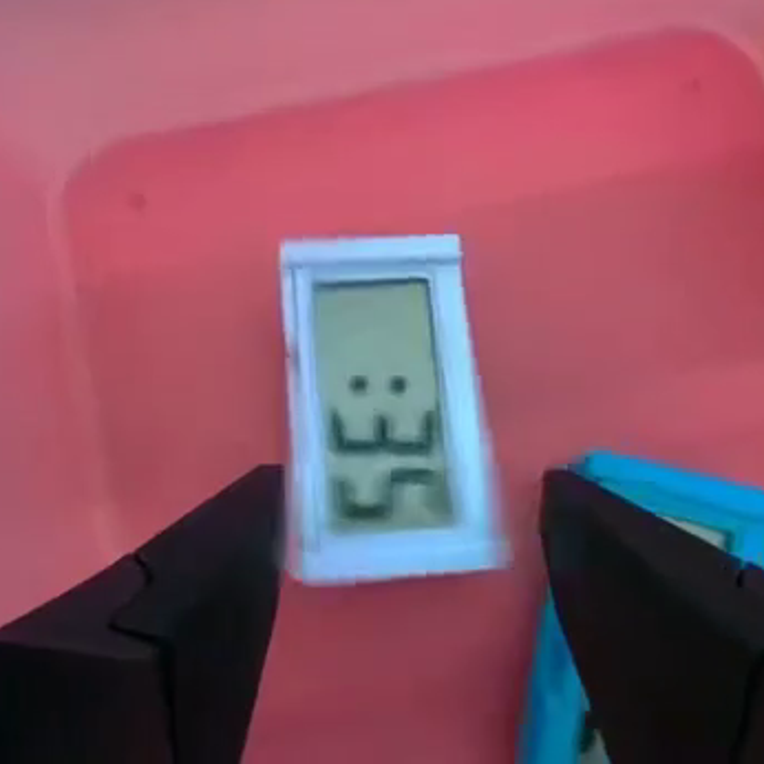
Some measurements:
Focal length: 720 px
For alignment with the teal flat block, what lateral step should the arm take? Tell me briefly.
0.05 metres right, more or less.
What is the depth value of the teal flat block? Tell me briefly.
Estimated at 0.12 metres.
